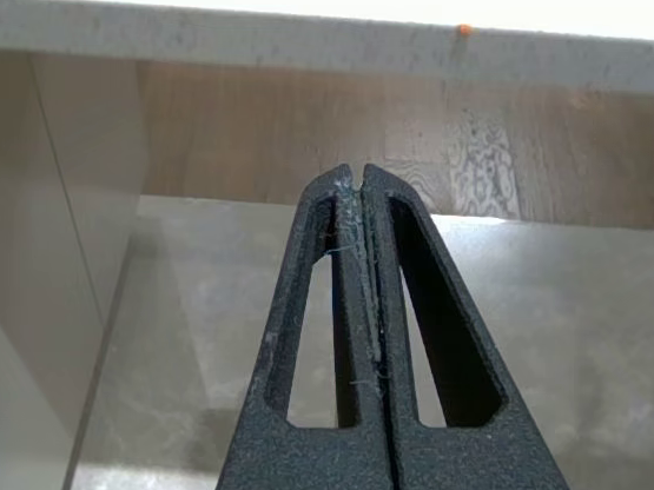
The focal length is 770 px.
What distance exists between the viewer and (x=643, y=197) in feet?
5.093

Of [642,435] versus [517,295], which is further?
[517,295]

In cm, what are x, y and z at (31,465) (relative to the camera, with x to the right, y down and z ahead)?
(-33.4, 24.8, 85.7)

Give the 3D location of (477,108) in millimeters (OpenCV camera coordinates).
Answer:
(324, -298, 1700)

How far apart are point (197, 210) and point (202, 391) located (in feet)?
1.246

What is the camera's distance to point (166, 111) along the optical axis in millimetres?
1618

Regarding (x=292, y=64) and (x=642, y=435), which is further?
(x=642, y=435)

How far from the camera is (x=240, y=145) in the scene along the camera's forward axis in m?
1.563

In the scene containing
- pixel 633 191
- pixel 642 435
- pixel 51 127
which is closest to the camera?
pixel 51 127

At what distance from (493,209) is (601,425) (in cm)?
46.1

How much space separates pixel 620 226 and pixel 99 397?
996mm

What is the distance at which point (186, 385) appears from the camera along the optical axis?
1204 millimetres

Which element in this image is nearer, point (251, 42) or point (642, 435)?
point (251, 42)

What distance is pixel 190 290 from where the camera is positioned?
4.331 ft

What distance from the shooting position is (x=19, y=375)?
2.600 ft

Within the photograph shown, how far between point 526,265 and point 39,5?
45.29 inches

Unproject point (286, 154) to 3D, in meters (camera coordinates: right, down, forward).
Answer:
(-0.084, -0.183, 1.557)

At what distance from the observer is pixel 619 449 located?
119.4cm

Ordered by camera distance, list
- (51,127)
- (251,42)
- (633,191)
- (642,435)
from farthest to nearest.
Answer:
1. (633,191)
2. (642,435)
3. (51,127)
4. (251,42)

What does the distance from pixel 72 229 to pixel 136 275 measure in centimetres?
40.8

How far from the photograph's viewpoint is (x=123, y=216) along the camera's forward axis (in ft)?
3.957

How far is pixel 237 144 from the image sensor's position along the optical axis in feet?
5.142

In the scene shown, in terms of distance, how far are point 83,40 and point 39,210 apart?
43.5cm
